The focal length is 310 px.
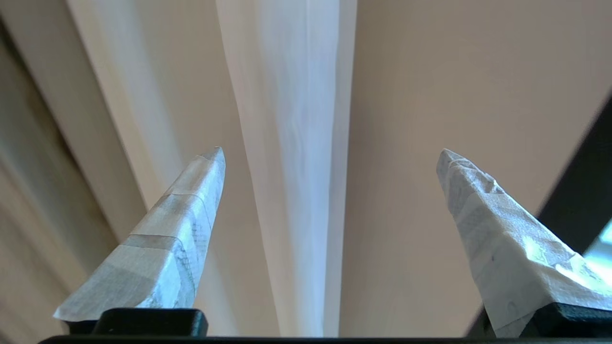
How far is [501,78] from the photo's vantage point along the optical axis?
1.160 feet

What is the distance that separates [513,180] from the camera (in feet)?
1.335

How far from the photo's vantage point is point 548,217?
1.330 ft

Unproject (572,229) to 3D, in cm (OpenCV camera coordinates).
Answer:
(34.6, 6.1, 40.4)

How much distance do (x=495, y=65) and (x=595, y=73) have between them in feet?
0.305

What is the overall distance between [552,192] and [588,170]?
4.6cm

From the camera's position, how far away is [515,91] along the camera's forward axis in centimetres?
35.6

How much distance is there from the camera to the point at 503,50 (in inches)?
13.29

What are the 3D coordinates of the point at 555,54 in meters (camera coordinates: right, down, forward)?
(0.261, -0.136, 0.324)

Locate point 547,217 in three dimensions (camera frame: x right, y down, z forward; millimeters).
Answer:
(315, 45, 406)

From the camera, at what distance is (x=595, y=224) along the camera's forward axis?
39.1 centimetres

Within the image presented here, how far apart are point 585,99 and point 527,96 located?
0.054 meters

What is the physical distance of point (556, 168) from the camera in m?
0.381

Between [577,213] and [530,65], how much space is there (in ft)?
0.653

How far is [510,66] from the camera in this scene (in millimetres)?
344

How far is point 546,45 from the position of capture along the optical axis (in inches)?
12.70
